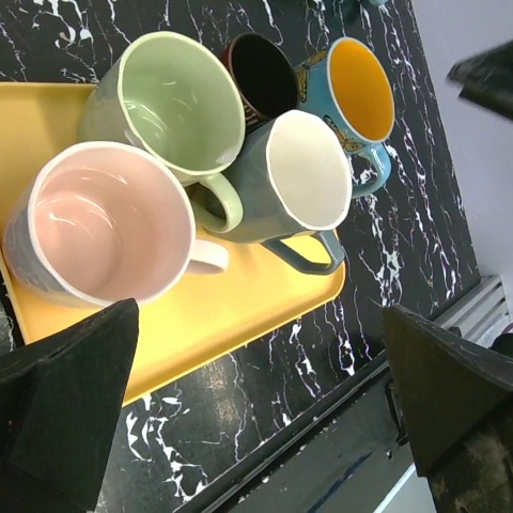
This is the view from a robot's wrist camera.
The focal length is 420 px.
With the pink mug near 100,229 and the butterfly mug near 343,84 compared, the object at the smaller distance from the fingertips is the pink mug.
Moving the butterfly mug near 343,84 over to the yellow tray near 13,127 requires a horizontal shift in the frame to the left.
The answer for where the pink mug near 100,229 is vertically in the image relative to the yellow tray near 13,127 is down.
